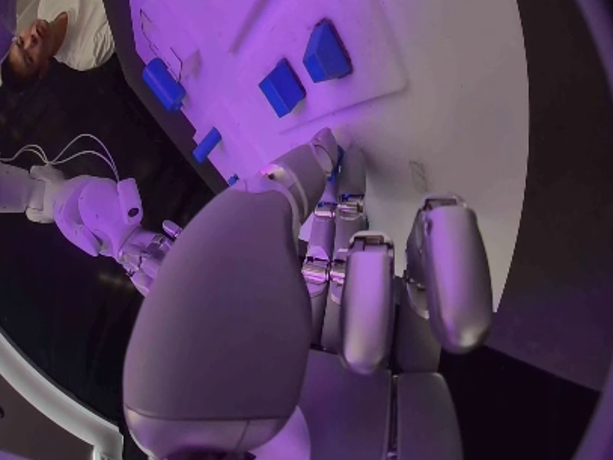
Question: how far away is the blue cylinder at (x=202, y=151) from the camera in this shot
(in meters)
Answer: 0.228 m, roughly.

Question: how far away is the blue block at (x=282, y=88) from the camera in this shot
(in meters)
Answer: 0.106 m, roughly.

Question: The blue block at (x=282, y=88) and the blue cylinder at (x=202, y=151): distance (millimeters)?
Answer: My estimate is 155 mm.

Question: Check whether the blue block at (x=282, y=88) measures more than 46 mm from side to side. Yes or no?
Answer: no

